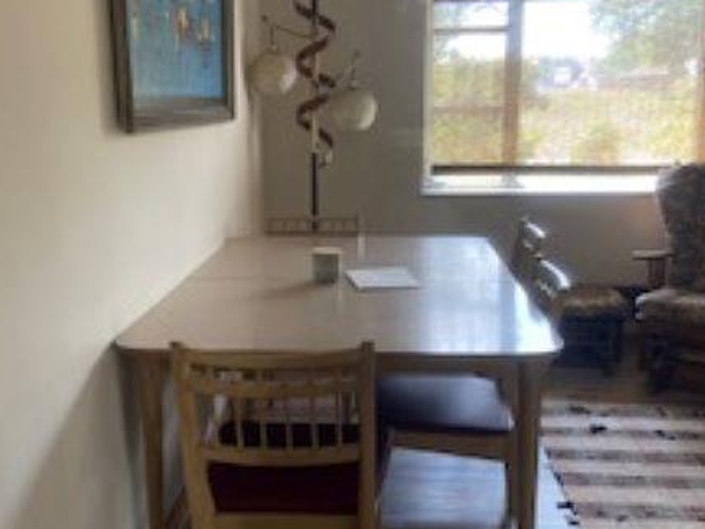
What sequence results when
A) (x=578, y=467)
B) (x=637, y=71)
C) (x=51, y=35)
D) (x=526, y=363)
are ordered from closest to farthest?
(x=51, y=35), (x=526, y=363), (x=578, y=467), (x=637, y=71)

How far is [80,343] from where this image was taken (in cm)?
169

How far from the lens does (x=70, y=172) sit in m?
1.65

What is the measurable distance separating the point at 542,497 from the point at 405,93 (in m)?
2.24

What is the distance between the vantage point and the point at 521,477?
1947mm

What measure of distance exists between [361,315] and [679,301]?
2.01 m

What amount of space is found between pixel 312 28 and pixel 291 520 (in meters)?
2.65

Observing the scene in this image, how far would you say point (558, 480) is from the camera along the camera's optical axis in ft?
8.91

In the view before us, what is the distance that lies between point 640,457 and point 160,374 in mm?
1913

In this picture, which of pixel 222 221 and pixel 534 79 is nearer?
pixel 222 221

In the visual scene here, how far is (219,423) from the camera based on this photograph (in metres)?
2.21

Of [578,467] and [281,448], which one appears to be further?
[578,467]

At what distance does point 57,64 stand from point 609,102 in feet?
10.9

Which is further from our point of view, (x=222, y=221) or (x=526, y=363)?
(x=222, y=221)

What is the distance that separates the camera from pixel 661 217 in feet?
13.2

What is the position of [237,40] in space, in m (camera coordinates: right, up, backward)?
(-0.51, 0.99, -3.36)

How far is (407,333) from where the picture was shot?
1.93 m

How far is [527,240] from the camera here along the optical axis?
271cm

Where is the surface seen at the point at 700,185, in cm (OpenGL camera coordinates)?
(169, 39, -378)

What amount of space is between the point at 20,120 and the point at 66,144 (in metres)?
0.21

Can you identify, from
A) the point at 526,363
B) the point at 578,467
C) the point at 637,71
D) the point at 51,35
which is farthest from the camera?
the point at 637,71

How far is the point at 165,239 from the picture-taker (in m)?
2.36

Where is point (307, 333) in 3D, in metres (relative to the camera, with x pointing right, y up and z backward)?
(-0.11, -0.17, -1.94)
